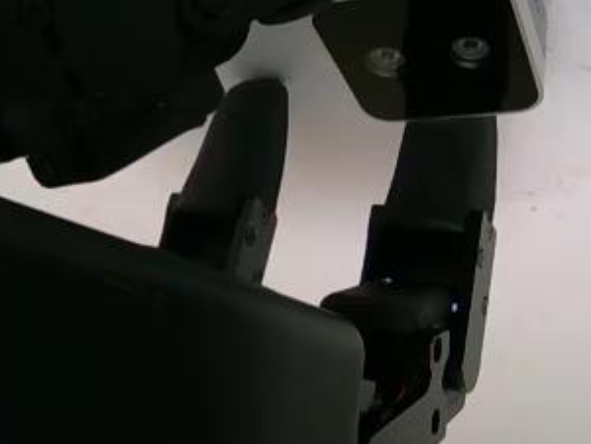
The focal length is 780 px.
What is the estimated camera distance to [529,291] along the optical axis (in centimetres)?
29.3

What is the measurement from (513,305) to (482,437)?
204mm

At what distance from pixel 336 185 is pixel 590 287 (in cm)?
10.0

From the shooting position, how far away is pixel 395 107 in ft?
0.534

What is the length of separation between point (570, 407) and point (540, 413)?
0.92 inches

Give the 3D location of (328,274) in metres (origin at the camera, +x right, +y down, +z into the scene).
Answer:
(0.014, 0.020, 0.319)

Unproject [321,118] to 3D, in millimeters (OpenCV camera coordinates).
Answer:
(7, -30, 221)

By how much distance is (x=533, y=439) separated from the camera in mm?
465

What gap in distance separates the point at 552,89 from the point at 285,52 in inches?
2.65

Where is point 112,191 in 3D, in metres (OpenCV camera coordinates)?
(-0.070, -0.012, 0.299)

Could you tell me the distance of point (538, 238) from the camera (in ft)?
0.832

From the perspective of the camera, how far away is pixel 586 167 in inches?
8.34

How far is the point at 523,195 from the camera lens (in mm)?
231

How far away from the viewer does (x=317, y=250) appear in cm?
30.3

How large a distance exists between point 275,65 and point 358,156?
0.045m

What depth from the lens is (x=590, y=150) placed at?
0.668 ft

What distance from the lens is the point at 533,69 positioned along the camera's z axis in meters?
0.152
